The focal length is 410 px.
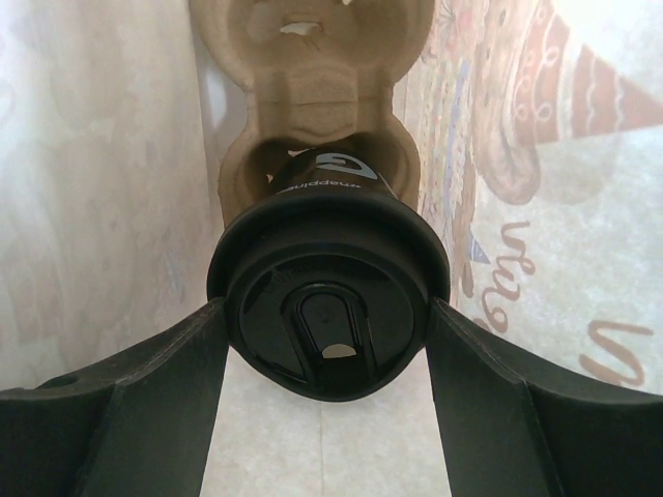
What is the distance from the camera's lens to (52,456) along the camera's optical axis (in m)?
0.056

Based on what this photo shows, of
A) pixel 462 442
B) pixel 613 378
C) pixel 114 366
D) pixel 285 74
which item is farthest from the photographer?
pixel 613 378

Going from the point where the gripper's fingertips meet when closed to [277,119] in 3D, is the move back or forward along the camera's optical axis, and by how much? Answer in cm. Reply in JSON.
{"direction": "forward", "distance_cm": 2.5}

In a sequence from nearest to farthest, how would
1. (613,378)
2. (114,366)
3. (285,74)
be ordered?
(114,366)
(285,74)
(613,378)

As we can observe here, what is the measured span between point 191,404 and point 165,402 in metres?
0.017

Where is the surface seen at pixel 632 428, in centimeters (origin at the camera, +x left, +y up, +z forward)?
(-3.6, -2.1, 4.8)

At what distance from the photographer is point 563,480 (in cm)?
6.4

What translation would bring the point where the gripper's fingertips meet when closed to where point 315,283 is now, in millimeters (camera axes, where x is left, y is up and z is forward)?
(4, 10, -28)

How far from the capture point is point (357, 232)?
119mm

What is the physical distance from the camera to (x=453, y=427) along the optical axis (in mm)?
112

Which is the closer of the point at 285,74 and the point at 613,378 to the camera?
the point at 285,74

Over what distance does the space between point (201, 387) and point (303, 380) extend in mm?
41

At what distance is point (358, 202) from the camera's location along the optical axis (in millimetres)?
123

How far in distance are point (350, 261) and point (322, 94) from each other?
0.282ft

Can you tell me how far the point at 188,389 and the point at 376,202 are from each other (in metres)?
0.074

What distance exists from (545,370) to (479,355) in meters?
0.014

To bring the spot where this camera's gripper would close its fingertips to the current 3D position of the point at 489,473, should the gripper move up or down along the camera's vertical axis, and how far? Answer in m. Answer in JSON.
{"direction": "down", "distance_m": 0.029}

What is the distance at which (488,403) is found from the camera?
0.087m

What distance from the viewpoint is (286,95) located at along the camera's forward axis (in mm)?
170

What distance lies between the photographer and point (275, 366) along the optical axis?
0.140 metres

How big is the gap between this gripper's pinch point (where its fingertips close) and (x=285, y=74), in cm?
9.6

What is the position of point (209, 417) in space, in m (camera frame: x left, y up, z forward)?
(0.037, -0.049, 0.121)

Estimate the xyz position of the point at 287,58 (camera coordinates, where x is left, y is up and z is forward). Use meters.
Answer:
(0.018, 0.080, 0.166)

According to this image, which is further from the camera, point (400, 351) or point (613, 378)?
point (613, 378)

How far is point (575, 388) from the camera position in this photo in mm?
69

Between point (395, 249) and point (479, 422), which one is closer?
point (479, 422)
